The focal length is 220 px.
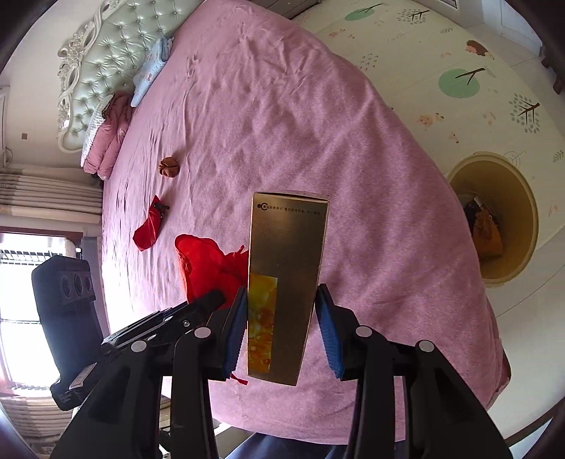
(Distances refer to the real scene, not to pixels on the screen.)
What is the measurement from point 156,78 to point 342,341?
1.548m

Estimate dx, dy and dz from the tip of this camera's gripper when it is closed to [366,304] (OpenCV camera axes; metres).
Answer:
(0.088, 0.034, 0.078)

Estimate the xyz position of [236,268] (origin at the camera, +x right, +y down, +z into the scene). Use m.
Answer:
(-0.035, 0.024, 0.163)

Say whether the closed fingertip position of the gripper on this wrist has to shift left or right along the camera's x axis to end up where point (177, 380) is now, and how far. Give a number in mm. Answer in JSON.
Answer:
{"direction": "left", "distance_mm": 33}

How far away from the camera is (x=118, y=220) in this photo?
925 millimetres

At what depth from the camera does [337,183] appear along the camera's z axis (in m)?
0.243

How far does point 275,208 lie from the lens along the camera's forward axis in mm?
96

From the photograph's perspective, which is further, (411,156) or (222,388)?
(222,388)

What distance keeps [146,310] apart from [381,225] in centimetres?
72.2

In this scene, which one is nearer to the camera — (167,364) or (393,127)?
(167,364)

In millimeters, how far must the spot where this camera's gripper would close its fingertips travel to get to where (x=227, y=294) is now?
51

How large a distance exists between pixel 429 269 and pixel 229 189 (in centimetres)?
31.5

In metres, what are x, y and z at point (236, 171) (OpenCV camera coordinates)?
(-0.074, -0.110, 0.344)

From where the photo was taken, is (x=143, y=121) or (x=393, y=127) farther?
(x=143, y=121)

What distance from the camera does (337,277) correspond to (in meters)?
0.235

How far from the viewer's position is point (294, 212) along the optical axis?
95 millimetres

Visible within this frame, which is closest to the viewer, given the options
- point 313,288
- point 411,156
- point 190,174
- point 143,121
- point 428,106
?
point 313,288

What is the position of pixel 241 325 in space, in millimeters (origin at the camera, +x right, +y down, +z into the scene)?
(-19, 42, 97)

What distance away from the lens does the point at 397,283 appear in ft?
0.631

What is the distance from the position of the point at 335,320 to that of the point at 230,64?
579 mm

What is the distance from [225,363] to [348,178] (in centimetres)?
22.6

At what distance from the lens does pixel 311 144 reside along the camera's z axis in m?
0.268

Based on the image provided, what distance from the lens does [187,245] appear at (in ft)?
0.520

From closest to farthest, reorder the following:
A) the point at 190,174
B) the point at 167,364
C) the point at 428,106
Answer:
the point at 167,364
the point at 190,174
the point at 428,106

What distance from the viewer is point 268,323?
112mm

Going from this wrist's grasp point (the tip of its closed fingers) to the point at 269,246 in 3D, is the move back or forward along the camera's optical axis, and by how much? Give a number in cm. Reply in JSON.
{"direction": "back", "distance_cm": 2.8}
